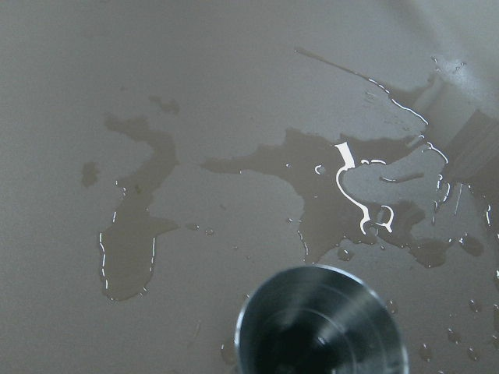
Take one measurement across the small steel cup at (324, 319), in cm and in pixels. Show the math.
Real span ≈ 4.5 cm
Edge pixels: (238, 319), (392, 319)
Apparent span = 392 - 238 = 154 px
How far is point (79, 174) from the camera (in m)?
0.259
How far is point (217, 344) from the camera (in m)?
0.204
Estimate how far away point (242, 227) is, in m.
0.249
